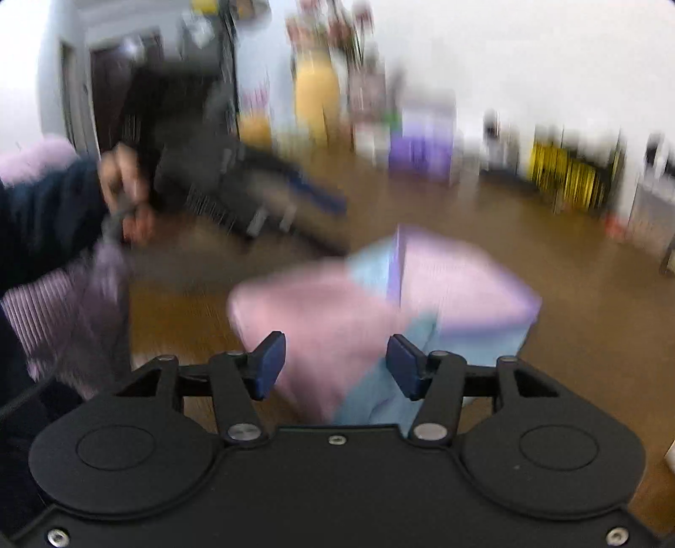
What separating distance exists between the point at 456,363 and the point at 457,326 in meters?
0.143

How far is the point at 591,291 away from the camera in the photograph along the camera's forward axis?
25.2 centimetres

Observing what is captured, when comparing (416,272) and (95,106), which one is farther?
(95,106)

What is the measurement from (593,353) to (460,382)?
21.4cm

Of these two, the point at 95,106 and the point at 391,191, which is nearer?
the point at 391,191

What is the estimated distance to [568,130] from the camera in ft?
1.552

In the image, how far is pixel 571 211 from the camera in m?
0.429

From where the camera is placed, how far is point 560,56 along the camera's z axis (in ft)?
1.450

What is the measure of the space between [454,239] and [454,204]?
0.111 m

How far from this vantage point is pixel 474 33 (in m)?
0.610

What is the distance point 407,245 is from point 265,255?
0.485ft

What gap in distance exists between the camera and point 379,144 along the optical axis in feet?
2.363

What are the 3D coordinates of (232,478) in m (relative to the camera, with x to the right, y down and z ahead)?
(-0.018, 0.036, 0.041)

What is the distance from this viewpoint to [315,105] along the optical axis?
831 mm

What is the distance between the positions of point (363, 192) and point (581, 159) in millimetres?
446

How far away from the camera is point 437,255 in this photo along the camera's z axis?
0.297m

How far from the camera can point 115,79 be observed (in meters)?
2.544

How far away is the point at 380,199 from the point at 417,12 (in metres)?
0.779

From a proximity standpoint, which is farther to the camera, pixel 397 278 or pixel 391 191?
pixel 391 191

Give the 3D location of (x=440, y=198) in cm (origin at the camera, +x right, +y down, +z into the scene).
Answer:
(15.3, -9.9, 44.8)

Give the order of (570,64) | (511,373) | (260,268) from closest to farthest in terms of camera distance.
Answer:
(511,373), (260,268), (570,64)

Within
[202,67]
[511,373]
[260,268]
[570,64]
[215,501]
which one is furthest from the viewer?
[570,64]

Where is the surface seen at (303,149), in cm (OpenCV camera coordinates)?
(-8.4, -27.7, 72.0)
